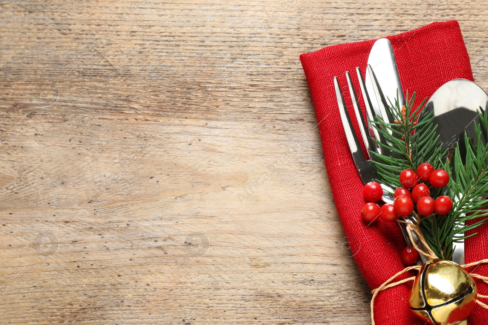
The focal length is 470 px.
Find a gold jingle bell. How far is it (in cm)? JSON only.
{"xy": [443, 293], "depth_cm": 21.6}
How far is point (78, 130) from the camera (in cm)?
29.5
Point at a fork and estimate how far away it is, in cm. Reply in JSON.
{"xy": [366, 132], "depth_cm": 26.9}
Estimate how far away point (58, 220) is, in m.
0.287
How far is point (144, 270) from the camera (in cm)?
28.2
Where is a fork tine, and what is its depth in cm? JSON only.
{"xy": [352, 139], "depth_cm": 27.0}
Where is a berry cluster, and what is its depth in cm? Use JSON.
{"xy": [408, 196], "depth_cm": 24.2}
